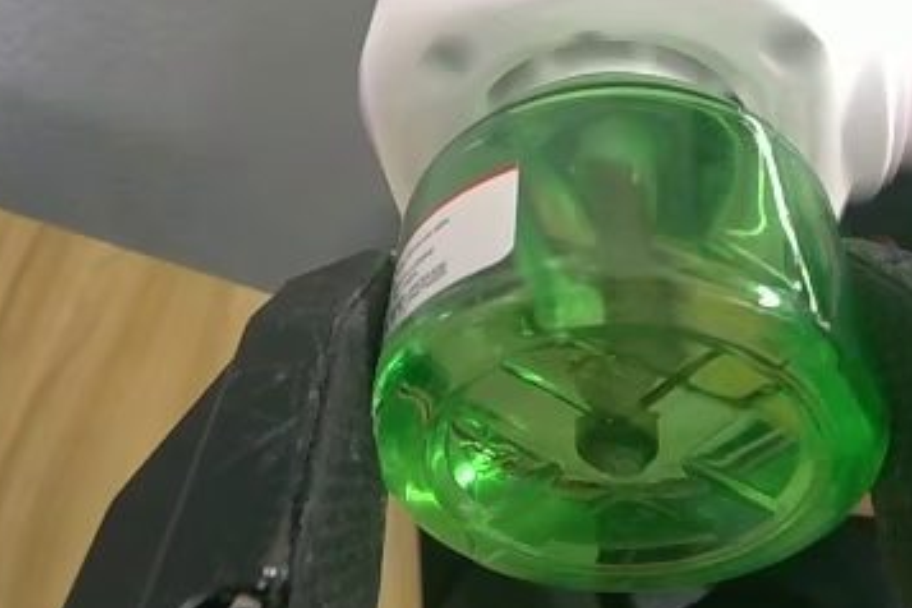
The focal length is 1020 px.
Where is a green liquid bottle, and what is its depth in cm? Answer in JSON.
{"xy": [627, 399], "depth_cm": 8.3}
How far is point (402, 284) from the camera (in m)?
0.09
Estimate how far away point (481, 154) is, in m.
0.09
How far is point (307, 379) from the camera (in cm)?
7.2
